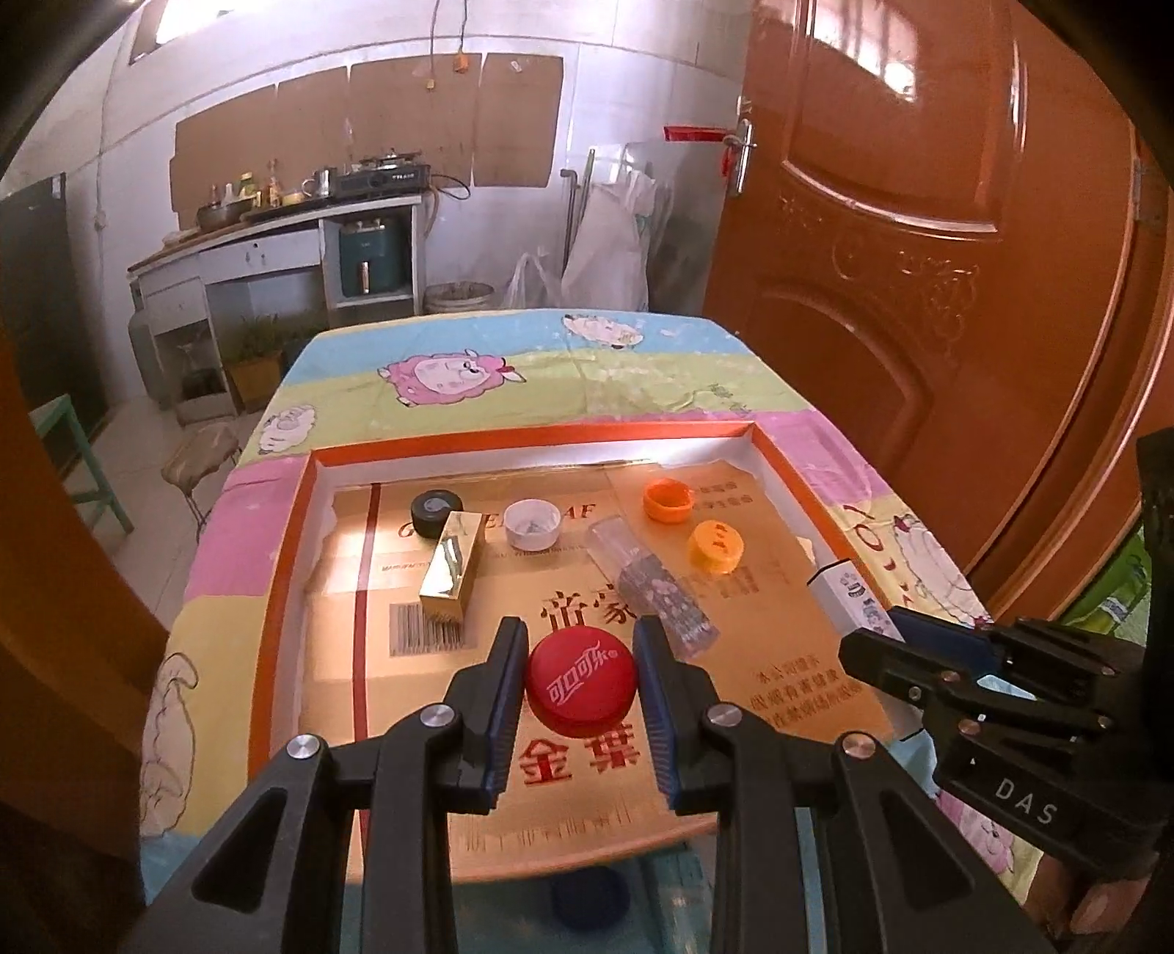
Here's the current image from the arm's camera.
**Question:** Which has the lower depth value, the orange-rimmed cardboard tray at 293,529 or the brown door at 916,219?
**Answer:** orange-rimmed cardboard tray

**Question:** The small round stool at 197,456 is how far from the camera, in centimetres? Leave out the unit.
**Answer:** 82.5

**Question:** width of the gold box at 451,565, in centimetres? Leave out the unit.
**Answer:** 2.1

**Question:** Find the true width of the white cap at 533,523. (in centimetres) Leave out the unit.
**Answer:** 3.0

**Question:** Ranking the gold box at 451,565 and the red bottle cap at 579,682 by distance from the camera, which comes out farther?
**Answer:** gold box

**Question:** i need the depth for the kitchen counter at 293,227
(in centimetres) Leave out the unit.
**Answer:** 103.7

